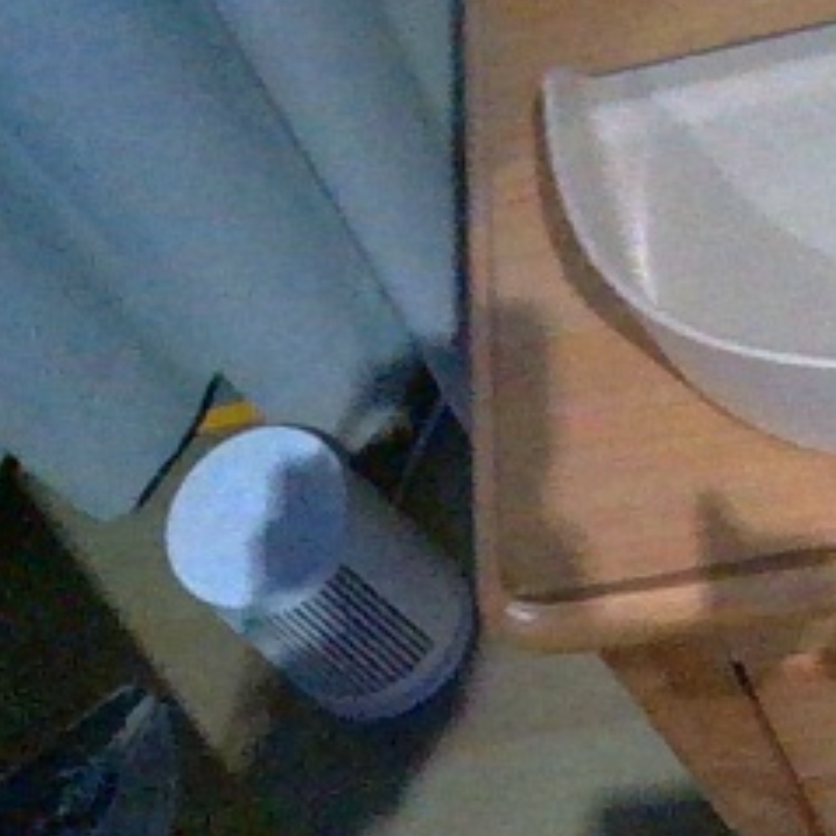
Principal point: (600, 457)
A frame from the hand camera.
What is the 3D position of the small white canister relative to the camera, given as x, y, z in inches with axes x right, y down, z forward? [-6.7, 1.8, 30.0]
